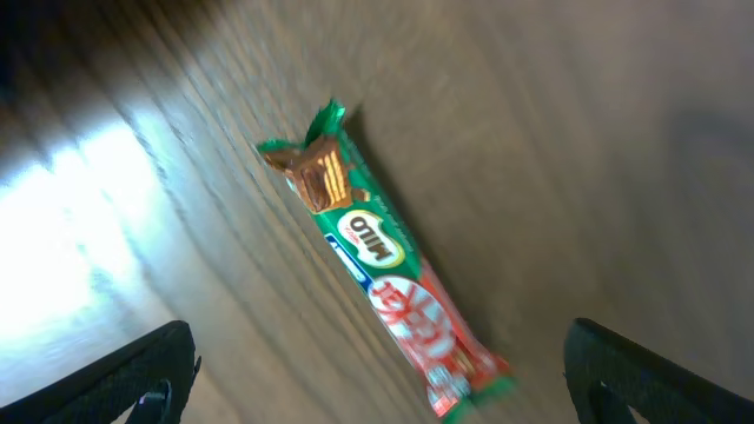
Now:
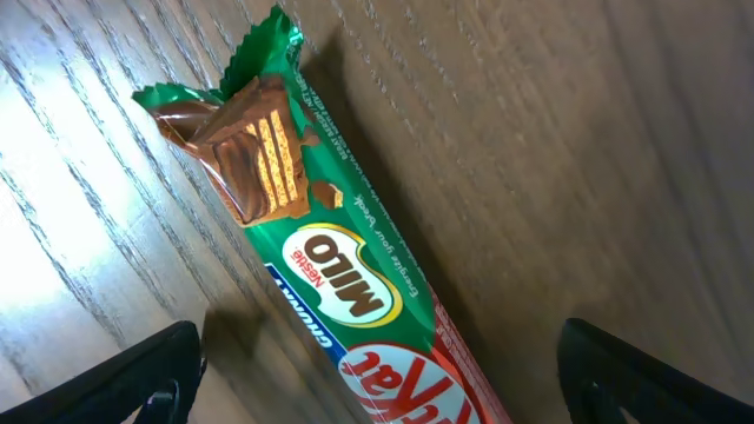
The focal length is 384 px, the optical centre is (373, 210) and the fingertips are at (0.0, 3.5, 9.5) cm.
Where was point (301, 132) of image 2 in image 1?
[346, 162]
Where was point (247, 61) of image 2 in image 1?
[317, 127]
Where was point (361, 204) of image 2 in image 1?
[379, 199]
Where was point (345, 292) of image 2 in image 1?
[372, 248]
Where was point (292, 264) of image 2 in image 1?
[343, 233]
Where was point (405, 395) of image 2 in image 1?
[407, 307]
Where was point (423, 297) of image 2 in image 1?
[415, 252]
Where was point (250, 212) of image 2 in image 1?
[320, 205]
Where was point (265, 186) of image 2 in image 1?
[328, 191]
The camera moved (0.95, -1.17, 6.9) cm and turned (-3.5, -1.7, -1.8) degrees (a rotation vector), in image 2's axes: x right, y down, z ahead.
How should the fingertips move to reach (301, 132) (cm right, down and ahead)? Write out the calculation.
Match in image 1: (346, 162)
Lens distortion: small
Corrected for the turn = (346, 162) rotated by (3.5, 1.7, 1.8) degrees = (359, 137)
Parallax in x = 359 − 301 = 58 px
Pixels from centre = 359 − 373 = -14 px
Depth = (focal length × move right − pixels from centre × move ahead) ÷ parallax = (384 × 0.95 − (-14) × 6.9) ÷ 58 = (364.8 − (-96.6)) ÷ 58 = 461.4 ÷ 58 = 8.0 cm
Right of the camera = (x − centre x) × depth ÷ focal length = (301 − 373) × 8.0 ÷ 384 = -1.5 cm
Down from the camera = (y − centre y) × depth ÷ focal length = (132 − 210) × 8.0 ÷ 384 = -1.6 cm
From the fingertips = (right, down, depth) − fingertips = (-1.5, -1.6, 8.0) − (0.0, 3.5, 9.5) = (-1.5, -5.1, -1.5) cm
Is that point where the fingertips would close? no
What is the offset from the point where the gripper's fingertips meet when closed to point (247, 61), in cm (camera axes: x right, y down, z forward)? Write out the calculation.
Match in image 1: (317, 127)
Lens distortion: small
Corrected for the turn = (317, 127) rotated by (3.5, 1.7, 1.8) degrees = (331, 101)
Parallax in x = 331 − 247 = 84 px
Pixels from centre = 331 − 373 = -42 px
Depth = (focal length × move right − pixels from centre × move ahead) ÷ parallax = (384 × 0.95 − (-42) × 6.9) ÷ 84 = (364.8 − (-289.8)) ÷ 84 = 654.6 ÷ 84 = 7.8 cm
Right of the camera = (x − centre x) × depth ÷ focal length = (247 − 373) × 7.8 ÷ 384 = -2.6 cm
Down from the camera = (y − centre y) × depth ÷ focal length = (61 − 210) × 7.8 ÷ 384 = -3.0 cm
From the fingertips = (right, down, depth) − fingertips = (-2.6, -3.0, 7.8) − (0.0, 3.5, 9.5) = (-2.6, -6.5, -1.7) cm
Is that point where the fingertips would close? no
